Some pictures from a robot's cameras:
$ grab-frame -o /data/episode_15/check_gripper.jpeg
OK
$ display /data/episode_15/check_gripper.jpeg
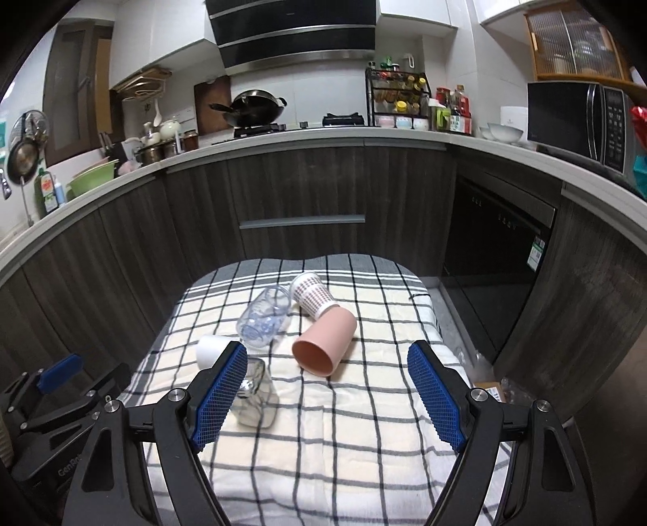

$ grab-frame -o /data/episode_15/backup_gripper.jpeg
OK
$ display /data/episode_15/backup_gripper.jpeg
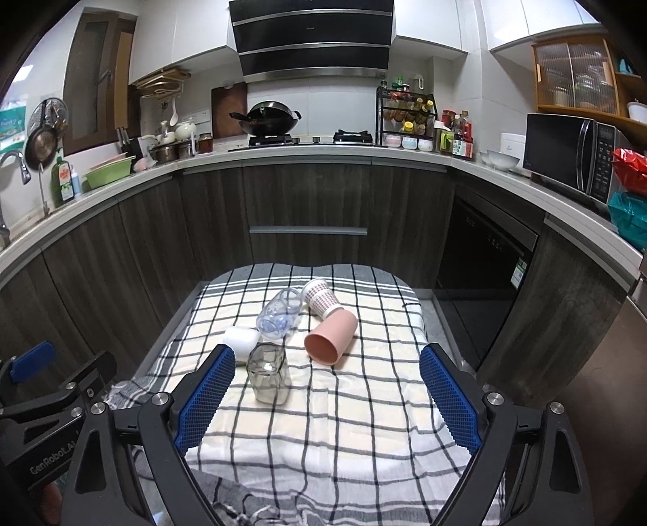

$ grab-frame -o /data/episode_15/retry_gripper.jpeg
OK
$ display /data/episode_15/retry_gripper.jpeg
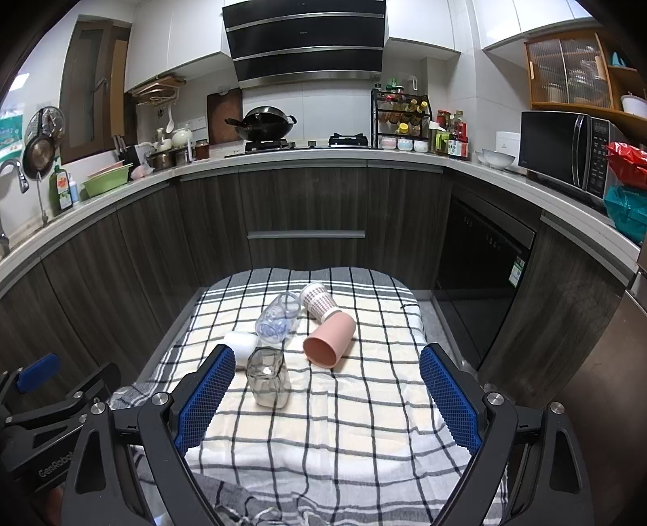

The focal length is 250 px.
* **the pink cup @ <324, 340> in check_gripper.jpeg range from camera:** 34.7 cm
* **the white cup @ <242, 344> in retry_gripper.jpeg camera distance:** 42.9 cm
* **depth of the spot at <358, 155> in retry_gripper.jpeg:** 97.6 cm
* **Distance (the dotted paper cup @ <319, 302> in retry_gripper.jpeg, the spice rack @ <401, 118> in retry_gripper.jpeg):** 128.9 cm
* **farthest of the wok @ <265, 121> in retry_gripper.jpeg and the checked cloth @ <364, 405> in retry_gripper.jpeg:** The wok
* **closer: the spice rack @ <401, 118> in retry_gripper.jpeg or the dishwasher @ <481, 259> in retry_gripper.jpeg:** The dishwasher
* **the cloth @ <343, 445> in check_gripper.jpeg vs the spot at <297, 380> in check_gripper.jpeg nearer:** The cloth @ <343, 445> in check_gripper.jpeg
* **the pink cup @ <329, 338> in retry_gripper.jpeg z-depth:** 43.3 cm
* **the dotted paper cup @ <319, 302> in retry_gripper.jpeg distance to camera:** 55.1 cm
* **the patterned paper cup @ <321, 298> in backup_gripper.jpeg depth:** 54.9 cm
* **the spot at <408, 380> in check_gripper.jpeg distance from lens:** 35.0 cm
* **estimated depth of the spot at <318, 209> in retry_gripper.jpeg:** 113.6 cm
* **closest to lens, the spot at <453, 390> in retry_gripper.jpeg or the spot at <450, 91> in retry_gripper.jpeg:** The spot at <453, 390> in retry_gripper.jpeg
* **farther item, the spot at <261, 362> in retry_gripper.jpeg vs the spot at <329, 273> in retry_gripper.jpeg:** The spot at <329, 273> in retry_gripper.jpeg
